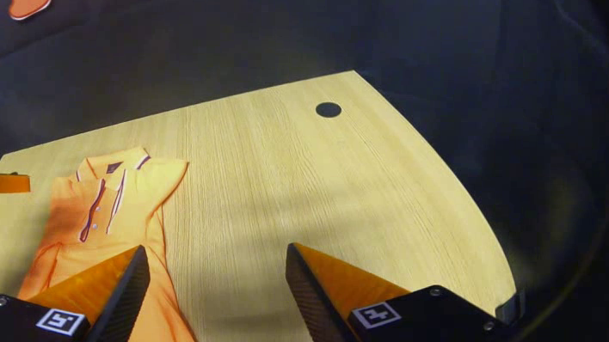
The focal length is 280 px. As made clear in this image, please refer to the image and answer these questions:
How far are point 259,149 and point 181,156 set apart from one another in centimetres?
14.9

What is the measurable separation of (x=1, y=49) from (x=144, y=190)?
0.526 meters

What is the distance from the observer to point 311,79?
64.0 centimetres

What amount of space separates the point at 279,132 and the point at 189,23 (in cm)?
29.8

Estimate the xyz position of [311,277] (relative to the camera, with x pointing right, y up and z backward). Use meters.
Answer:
(0.007, -0.055, -0.120)

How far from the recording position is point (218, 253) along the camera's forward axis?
0.346 metres

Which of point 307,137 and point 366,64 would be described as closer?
point 307,137

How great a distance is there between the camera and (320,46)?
0.554 metres

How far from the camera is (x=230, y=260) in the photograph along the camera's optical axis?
34.0 cm

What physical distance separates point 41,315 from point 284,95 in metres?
0.614

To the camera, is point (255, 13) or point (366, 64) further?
point (366, 64)

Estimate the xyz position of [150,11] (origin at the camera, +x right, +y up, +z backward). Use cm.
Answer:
(-26.0, 33.3, -36.5)

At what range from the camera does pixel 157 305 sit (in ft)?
0.920

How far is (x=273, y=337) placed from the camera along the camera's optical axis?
270 millimetres

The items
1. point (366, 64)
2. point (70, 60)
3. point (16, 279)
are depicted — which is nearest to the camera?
point (16, 279)

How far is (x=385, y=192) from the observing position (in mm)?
410

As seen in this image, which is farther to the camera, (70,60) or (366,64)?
(366,64)

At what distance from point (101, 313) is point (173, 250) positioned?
30.5 centimetres

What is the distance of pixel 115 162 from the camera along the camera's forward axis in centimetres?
46.1

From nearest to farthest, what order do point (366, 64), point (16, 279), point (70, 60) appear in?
point (16, 279) → point (70, 60) → point (366, 64)

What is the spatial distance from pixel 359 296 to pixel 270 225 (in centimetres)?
28.6

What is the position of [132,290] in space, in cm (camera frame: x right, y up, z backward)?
(-7.2, -6.7, -9.8)

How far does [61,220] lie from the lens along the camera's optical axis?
13.59 inches
